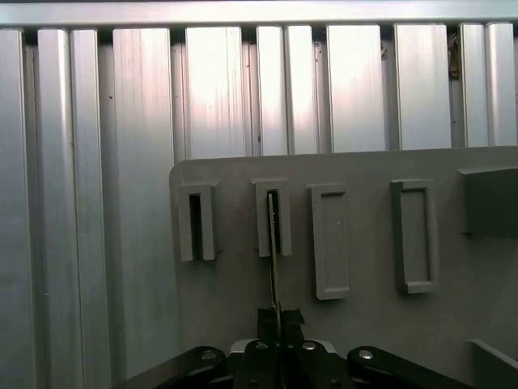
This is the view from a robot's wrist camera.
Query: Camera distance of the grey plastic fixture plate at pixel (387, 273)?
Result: 174 mm
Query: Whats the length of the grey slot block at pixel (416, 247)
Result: 58 mm
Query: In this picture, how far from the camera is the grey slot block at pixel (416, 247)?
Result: 166 mm
